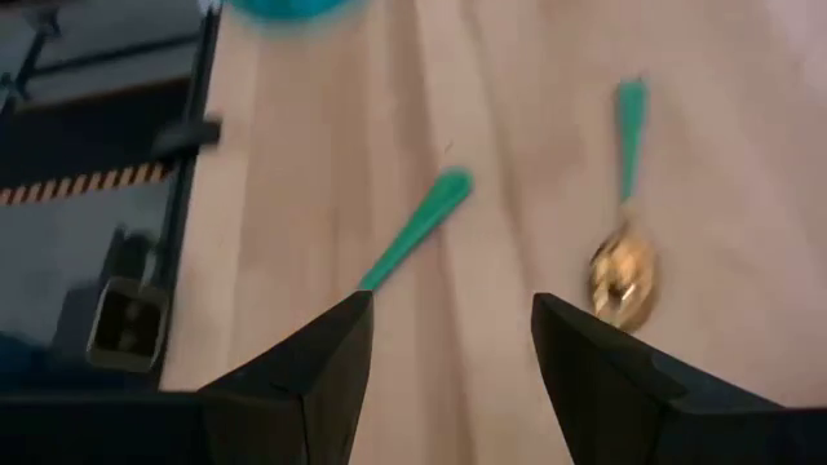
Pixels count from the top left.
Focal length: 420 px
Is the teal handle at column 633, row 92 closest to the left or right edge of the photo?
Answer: right
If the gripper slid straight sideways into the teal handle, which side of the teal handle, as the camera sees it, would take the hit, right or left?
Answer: left
